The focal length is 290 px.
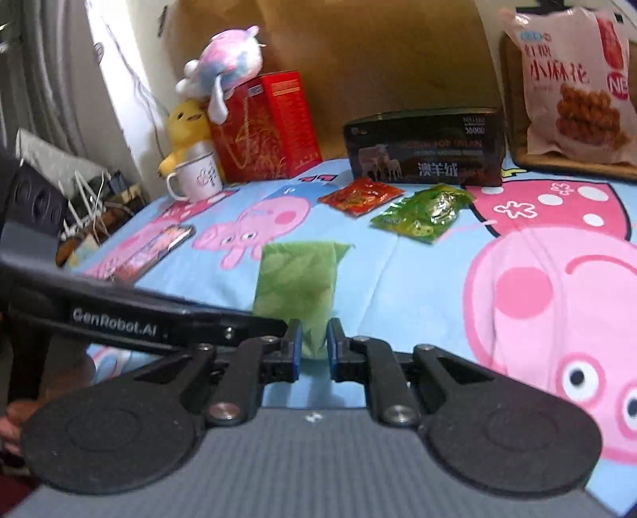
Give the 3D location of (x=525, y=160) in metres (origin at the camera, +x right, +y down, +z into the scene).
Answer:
(0.294, -0.130, 0.312)

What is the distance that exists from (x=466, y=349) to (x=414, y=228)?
0.423 feet

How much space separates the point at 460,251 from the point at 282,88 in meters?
0.427

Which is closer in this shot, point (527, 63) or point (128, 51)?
point (527, 63)

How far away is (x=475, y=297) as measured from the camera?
0.163 metres

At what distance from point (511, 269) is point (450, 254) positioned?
0.162ft

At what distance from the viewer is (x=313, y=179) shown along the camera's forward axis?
1.533 feet

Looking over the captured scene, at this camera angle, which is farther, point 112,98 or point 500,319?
point 112,98

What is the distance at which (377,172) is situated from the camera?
0.369 meters

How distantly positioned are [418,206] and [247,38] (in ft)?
1.615

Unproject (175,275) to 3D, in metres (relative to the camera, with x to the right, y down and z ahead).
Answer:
(-0.152, 0.022, 0.311)

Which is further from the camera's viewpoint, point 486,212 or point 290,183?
point 290,183

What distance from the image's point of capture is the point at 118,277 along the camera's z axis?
34.1 cm

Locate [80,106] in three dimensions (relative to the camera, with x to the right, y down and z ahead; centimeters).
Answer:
(-84.3, -54.7, 73.8)

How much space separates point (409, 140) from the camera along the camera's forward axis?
0.317m

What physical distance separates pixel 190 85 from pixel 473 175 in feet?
1.885

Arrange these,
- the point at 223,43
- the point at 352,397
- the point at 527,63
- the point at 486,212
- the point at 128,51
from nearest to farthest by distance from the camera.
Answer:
the point at 352,397 < the point at 486,212 < the point at 527,63 < the point at 223,43 < the point at 128,51

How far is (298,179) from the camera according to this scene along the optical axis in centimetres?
50.3

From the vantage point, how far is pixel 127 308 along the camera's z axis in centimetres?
9.3

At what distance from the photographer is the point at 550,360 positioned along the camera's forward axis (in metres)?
0.108

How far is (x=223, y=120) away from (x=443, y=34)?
416mm

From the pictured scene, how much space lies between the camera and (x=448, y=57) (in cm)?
36.7

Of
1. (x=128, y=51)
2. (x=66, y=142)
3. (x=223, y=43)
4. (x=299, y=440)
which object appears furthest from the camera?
(x=66, y=142)
